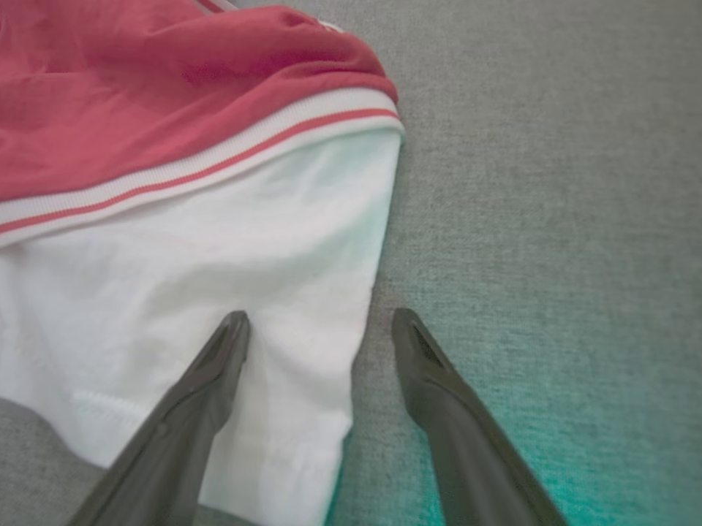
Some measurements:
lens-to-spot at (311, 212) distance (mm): 115
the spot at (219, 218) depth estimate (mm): 116
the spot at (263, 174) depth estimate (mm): 121
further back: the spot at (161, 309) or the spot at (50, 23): spot at (50, 23)
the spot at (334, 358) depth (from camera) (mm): 93
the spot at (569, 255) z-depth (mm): 106
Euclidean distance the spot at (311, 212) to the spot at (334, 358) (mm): 47
